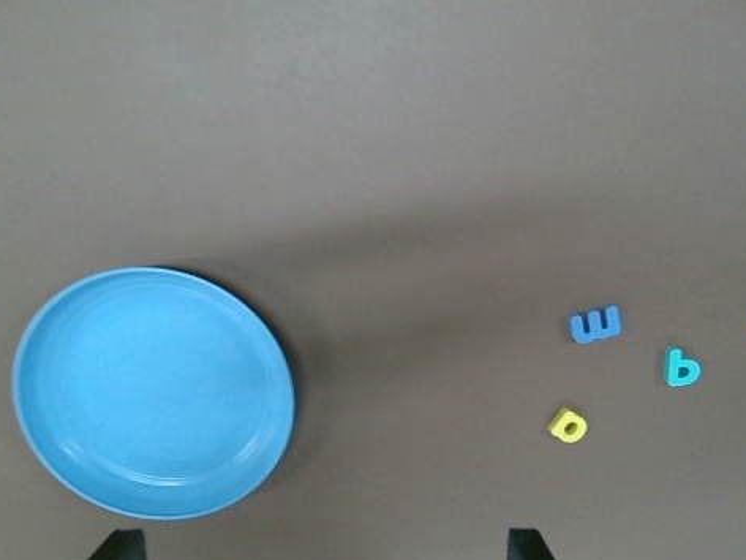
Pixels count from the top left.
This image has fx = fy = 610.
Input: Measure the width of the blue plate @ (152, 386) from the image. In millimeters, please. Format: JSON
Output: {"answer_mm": 197}
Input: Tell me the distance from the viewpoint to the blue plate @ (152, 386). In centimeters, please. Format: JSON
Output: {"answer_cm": 45.7}
